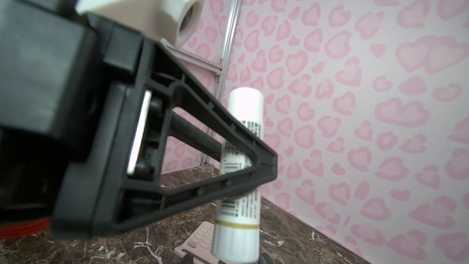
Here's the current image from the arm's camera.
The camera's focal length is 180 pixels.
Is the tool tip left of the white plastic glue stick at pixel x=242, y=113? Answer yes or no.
yes

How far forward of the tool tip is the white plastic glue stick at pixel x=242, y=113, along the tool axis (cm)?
Looks like 3.9cm.

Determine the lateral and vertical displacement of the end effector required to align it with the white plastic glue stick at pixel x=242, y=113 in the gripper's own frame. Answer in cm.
Move 1.2cm to the right and 5.9cm up.

